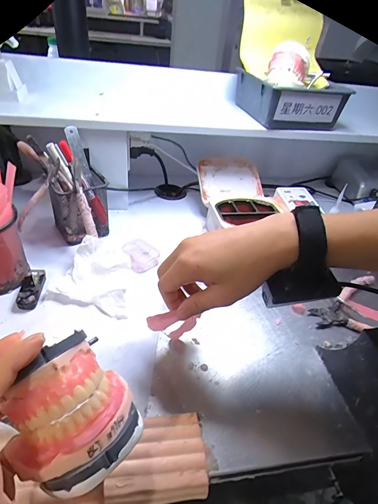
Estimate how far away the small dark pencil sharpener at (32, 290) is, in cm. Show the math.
Edge pixels: (38, 269), (23, 310)
Physical size ≈ 5.7 cm
Size in the image = √((38 - 23)² + (310 - 269)²) = 44 px
Focal length ≈ 310 px
Distance from the camera = focal length · physical size / size in the image = 310 · 5.7 / 44 = 40.2 cm
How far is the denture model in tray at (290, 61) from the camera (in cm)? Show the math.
Edge pixels: (288, 40), (288, 86)
Physical size ≈ 7.6 cm
Size in the image = 86 - 40 = 46 px
Distance from the camera = focal length · physical size / size in the image = 310 · 7.6 / 46 = 51.2 cm
